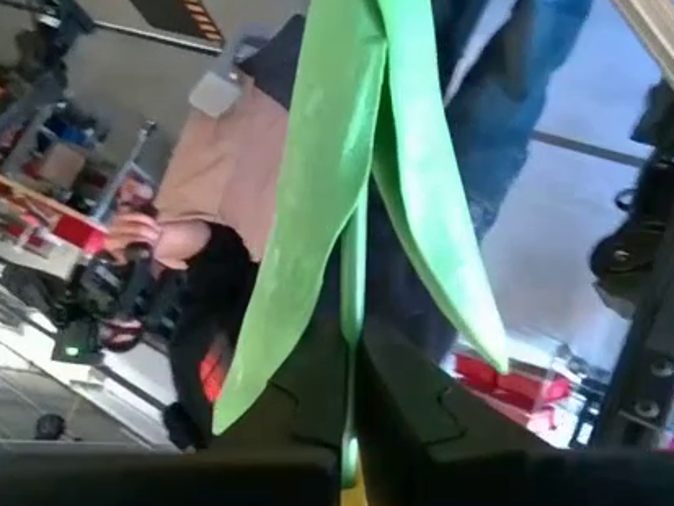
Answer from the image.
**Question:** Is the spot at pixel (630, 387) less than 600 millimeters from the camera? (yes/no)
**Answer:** yes

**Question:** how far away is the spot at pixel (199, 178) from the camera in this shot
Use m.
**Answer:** The distance from the camera to the spot at pixel (199, 178) is 1.507 meters.

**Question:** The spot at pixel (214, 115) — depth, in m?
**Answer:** The distance between the lens and the spot at pixel (214, 115) is 1.576 meters.

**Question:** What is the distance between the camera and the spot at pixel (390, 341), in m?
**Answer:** The depth of the spot at pixel (390, 341) is 0.087 meters.

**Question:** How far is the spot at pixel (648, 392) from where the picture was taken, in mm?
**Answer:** The camera sees the spot at pixel (648, 392) at a depth of 261 millimeters.

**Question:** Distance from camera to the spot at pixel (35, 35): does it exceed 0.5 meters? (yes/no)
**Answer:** yes

